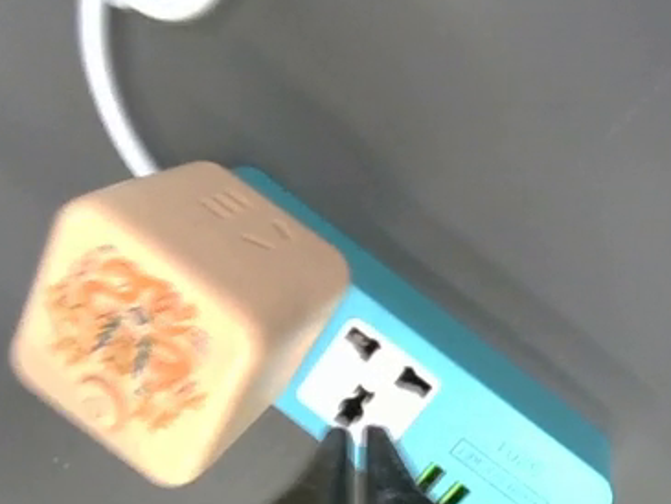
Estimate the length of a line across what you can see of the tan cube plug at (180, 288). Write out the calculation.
Real size ≈ 7.6 cm
Edges: (82, 425), (251, 190)
Apparent size = sqrt((251 - 82)^2 + (425 - 190)^2) = 289 px
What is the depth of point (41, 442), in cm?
30.1
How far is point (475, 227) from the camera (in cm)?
22.9
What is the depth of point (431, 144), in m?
0.225
